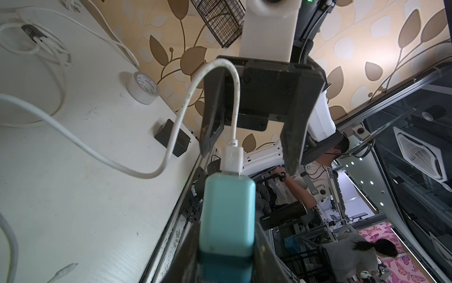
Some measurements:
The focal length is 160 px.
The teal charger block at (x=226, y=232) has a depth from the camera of 7.7 centimetres.
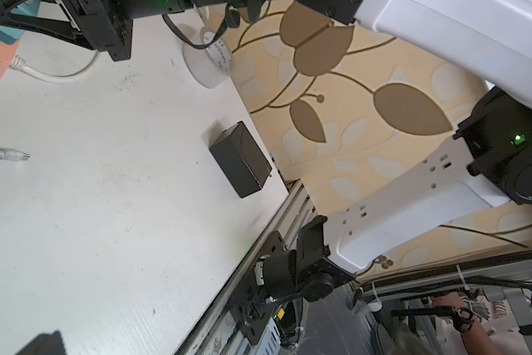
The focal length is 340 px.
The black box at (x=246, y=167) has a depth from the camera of 54.3 centimetres.
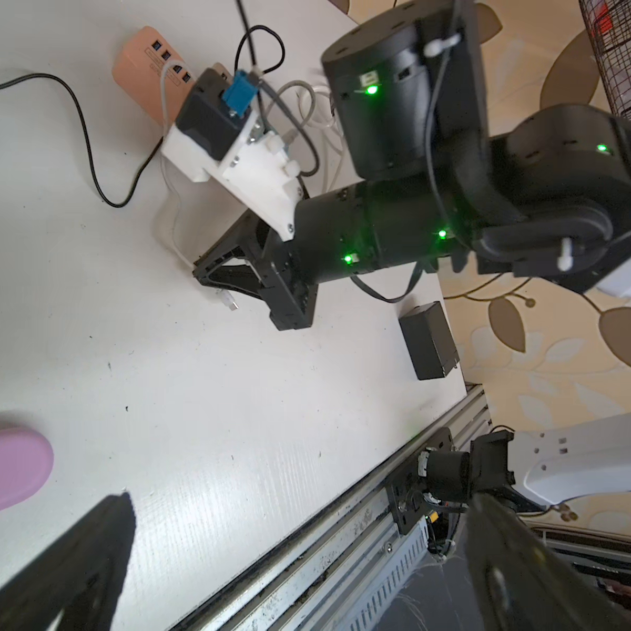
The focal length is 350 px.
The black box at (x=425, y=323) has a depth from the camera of 53.6 centimetres.
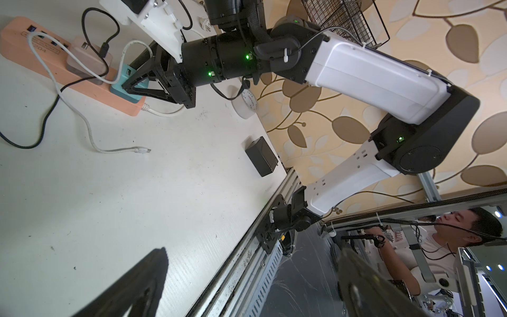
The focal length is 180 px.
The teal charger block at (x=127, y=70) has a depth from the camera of 28.3 centimetres.
